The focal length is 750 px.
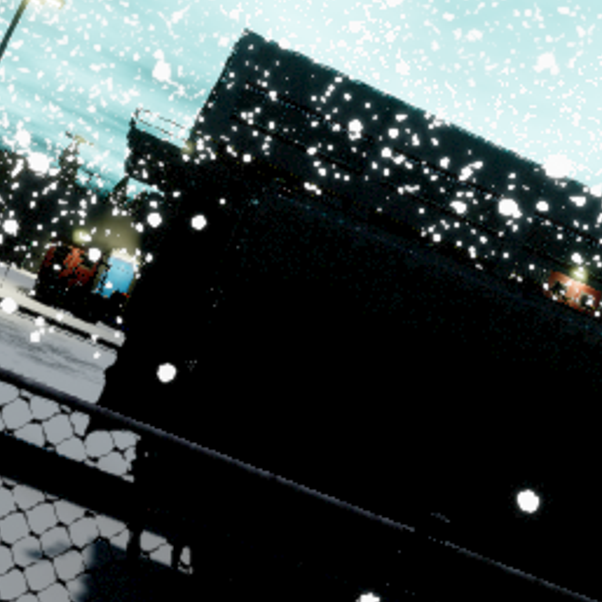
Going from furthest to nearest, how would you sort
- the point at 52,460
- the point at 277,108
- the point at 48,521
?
1. the point at 277,108
2. the point at 52,460
3. the point at 48,521

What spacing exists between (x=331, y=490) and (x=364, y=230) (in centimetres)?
211

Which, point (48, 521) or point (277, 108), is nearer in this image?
point (48, 521)

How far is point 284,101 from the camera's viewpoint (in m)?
35.5

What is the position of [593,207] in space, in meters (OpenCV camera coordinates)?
(14.95, -5.12, 39.65)

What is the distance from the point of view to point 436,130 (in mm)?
37408

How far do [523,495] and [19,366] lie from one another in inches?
497

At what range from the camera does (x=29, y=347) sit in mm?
17471

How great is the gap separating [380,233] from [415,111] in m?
32.4

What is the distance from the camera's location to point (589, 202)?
130 feet

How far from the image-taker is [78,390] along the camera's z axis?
1514 cm

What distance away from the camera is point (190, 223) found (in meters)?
7.76

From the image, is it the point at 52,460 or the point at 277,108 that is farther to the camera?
the point at 277,108

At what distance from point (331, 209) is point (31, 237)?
124ft

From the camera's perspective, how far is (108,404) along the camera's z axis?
759 cm

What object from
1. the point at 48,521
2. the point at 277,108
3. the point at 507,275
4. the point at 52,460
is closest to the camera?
the point at 48,521

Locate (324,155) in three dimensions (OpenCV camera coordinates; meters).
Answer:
(1.10, -7.25, 36.12)

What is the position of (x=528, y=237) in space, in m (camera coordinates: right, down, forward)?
(11.40, -3.49, 39.00)

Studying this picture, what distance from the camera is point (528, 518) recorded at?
22.0 feet

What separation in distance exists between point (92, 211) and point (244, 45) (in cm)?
1343

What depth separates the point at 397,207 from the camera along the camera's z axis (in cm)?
3713

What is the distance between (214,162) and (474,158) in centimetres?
1402

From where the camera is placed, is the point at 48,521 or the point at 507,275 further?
the point at 507,275
